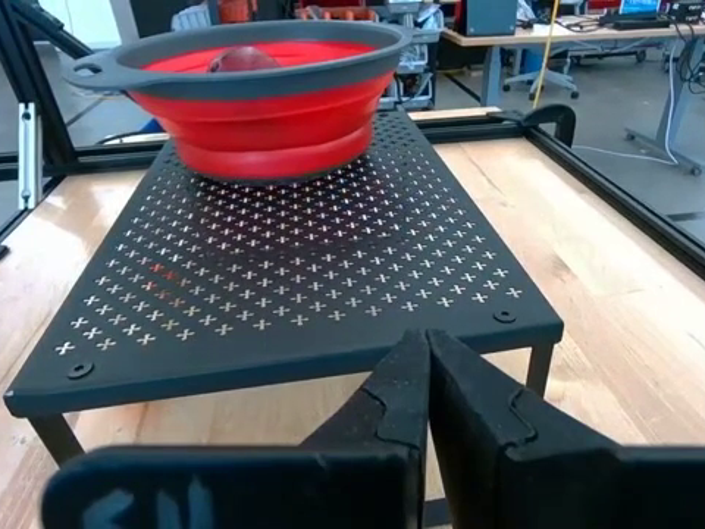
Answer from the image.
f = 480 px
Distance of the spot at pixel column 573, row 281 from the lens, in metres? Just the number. 0.435
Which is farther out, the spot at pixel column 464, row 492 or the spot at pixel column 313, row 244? spot at pixel column 313, row 244
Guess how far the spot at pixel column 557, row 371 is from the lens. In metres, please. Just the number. 0.346
